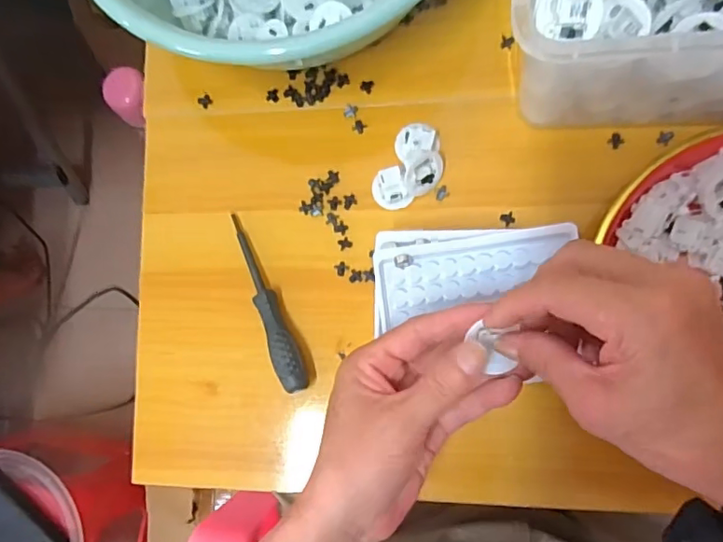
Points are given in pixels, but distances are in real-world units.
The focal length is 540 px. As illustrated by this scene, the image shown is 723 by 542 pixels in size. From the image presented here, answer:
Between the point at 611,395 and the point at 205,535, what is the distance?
1.062ft

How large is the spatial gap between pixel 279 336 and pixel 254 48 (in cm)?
20.0

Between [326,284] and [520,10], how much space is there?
0.216 metres

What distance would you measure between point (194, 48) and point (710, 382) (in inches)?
13.75

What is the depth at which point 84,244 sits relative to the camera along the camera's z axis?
95.6 cm

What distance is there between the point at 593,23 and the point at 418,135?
0.441 feet

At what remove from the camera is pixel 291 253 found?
1.381ft

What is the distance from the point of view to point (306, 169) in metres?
0.428

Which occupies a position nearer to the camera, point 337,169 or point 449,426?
point 449,426

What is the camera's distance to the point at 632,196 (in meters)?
0.386

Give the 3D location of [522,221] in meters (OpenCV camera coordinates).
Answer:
(0.117, -0.034, 0.409)

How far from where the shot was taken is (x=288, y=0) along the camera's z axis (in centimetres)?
40.9

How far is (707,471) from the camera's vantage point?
0.222m

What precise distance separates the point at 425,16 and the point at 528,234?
191 millimetres

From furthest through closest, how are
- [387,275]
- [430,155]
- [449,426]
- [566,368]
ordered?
[430,155], [387,275], [449,426], [566,368]

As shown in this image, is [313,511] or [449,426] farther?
[449,426]

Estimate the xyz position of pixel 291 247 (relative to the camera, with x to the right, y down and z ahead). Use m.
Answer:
(-0.055, -0.016, 0.422)

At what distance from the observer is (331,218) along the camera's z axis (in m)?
0.422

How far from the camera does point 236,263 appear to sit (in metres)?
0.423

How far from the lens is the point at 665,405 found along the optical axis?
0.219 meters

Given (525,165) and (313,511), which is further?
(525,165)

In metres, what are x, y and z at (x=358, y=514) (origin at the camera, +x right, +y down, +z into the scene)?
(-0.002, 0.130, 0.274)

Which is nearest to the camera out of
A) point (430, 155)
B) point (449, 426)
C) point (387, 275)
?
point (449, 426)
